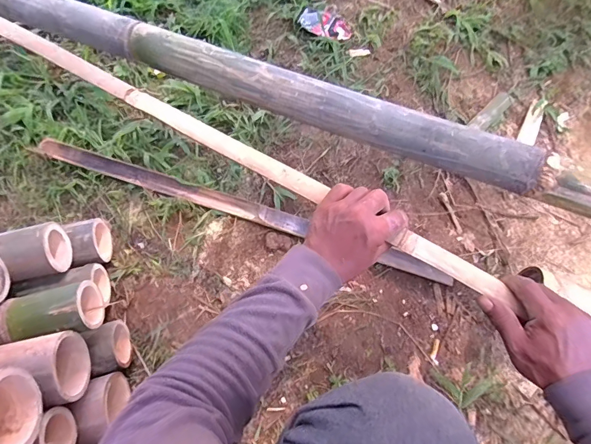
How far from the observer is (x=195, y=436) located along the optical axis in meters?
0.264

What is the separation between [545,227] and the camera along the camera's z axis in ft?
2.457

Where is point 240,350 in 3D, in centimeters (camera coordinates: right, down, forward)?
(-4.9, 11.5, 35.0)

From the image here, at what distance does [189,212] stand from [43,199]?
0.303m

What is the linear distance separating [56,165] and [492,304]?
837 millimetres

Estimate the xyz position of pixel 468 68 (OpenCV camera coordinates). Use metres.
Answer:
(0.396, -0.349, 0.890)

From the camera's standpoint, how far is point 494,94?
0.865 metres

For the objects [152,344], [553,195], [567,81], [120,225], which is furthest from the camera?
[567,81]

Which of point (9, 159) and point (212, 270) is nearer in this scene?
point (212, 270)

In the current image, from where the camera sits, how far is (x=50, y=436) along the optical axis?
46.3 centimetres

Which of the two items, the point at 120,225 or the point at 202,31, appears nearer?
the point at 120,225

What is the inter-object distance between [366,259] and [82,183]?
0.632 m

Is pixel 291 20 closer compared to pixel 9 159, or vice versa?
pixel 9 159

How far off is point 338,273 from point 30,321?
0.428 m

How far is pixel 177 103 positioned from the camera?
0.869 metres

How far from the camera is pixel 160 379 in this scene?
315mm

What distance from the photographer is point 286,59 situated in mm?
919

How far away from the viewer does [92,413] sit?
52.2 centimetres

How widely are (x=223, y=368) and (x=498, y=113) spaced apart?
2.632 feet

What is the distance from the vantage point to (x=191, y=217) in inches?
29.59

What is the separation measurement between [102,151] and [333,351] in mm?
608

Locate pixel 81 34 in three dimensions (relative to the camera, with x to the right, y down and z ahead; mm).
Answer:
(-390, -342, 709)

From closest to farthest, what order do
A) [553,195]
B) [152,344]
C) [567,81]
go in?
1. [553,195]
2. [152,344]
3. [567,81]
